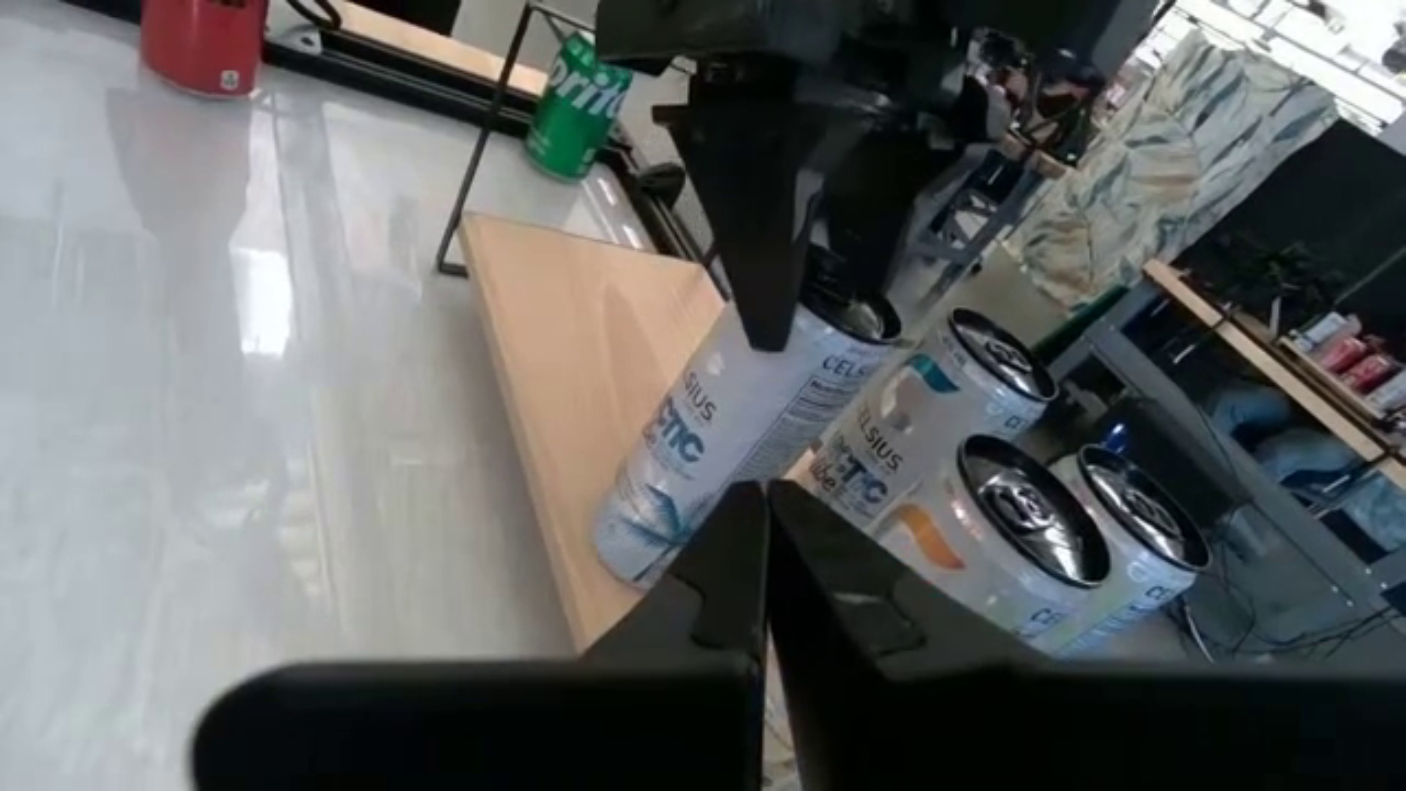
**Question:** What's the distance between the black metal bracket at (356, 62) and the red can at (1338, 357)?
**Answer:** The segment joining the black metal bracket at (356, 62) and the red can at (1338, 357) has a length of 3179 mm.

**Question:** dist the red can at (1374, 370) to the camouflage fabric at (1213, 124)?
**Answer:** The real-world distance between the red can at (1374, 370) and the camouflage fabric at (1213, 124) is approximately 1742 mm.

